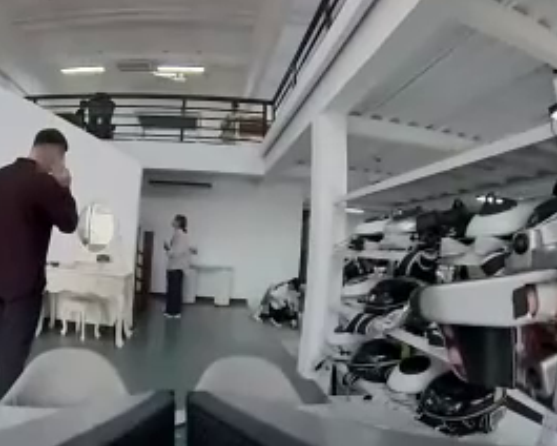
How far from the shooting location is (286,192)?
597.6cm

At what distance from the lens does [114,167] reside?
11.290ft

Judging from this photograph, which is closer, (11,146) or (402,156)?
(11,146)

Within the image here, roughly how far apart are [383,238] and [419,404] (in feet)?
3.38

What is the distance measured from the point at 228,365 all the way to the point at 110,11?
7.76m

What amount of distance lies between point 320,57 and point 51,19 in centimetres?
693.1

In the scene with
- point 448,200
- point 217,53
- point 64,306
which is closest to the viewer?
point 448,200

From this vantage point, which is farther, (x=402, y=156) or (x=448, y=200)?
(x=402, y=156)

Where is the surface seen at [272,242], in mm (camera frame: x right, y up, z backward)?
(-105, -361, -5842)

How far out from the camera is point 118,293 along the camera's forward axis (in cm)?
294.3

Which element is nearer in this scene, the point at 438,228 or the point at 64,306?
the point at 438,228

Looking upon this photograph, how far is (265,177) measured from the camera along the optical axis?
5653 millimetres

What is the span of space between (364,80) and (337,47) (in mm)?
373

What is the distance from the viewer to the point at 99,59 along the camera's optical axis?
723.6cm

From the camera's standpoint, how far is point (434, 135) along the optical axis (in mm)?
3854

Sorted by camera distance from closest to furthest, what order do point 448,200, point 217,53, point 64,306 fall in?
point 448,200 → point 64,306 → point 217,53

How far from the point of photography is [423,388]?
158.8cm

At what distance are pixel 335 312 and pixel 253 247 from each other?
10.321 ft

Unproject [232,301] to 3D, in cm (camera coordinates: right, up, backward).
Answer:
(-77.6, -139.5, -547.3)

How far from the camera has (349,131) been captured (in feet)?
11.56

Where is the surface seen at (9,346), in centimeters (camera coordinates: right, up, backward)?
(-136.1, -66.4, -118.2)

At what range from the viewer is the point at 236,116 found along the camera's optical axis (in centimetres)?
558.2

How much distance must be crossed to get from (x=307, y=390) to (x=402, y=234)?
1.58m
